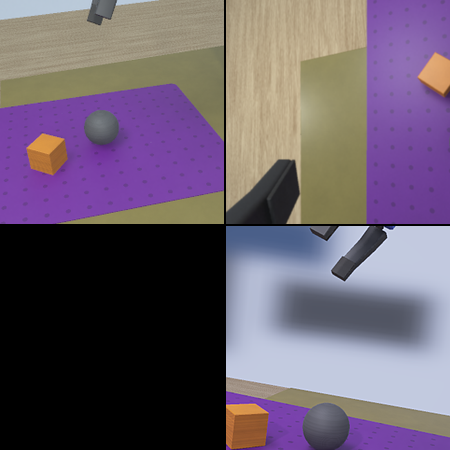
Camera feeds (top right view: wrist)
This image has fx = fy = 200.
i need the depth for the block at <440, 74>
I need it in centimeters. 27.8
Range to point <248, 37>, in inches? 81.3
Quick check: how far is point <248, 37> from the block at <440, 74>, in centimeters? 216.4
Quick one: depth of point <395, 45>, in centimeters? 36.4
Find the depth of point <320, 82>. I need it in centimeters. 45.4
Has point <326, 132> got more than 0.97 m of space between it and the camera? nope
